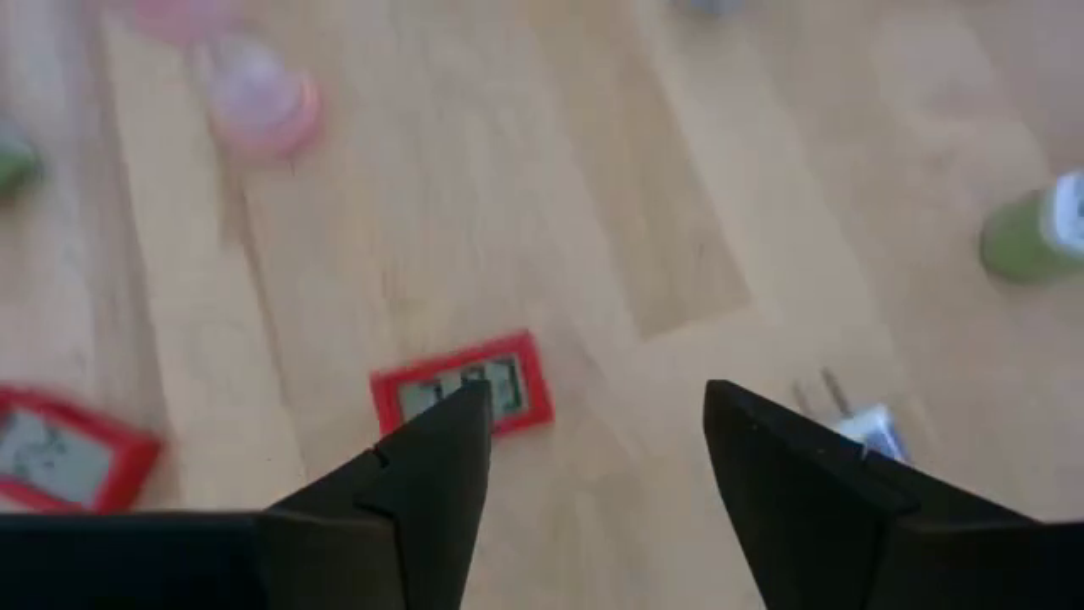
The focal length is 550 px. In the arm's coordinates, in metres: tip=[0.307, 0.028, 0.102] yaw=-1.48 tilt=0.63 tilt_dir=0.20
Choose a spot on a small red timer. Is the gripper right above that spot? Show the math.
Small red timer: at (77, 458)
Where the gripper would land: (593, 428)
Gap right in the picture ≈ -0.183 m
Gap up in the picture ≈ -0.012 m
Picture right, in the arm's axes = (cos(yaw), sin(yaw)) = (cos(-1.48), sin(-1.48)) = (0.091, -0.996)
Picture up, in the arm's axes = (-sin(yaw), cos(yaw)) = (0.996, 0.091)
Move = gap right · picture right + gap up · picture up = -0.183 · (0.091, -0.996) + (-0.012) · (0.996, 0.091) = (-0.029, 0.181) m
New position = tip + move = (0.307, 0.028) + (-0.029, 0.181) = (0.278, 0.209) m
Length of the move = √((-0.029)² + 0.181²) = 0.183 m
Lined up (within 0.02 m)? 0.183 ≥ 0.02, so no
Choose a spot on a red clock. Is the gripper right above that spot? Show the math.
Red clock: at (502, 363)
Where the gripper would land: (593, 428)
Gap right in the picture ≈ -0.032 m
Gap up in the picture ≈ 0.022 m
Picture right, in the arm's axes = (cos(yaw), sin(yaw)) = (cos(-1.48), sin(-1.48)) = (0.091, -0.996)
Picture up, in the arm's axes = (-sin(yaw), cos(yaw)) = (0.996, 0.091)
Move = gap right · picture right + gap up · picture up = -0.032 · (0.091, -0.996) + 0.022 · (0.996, 0.091) = (0.019, 0.034) m
New position = tip + move = (0.307, 0.028) + (0.019, 0.034) = (0.326, 0.062) m
Length of the move = √(0.019² + 0.034²) = 0.039 m
Lined up (within 0.02 m)? 0.039 ≥ 0.02, so no
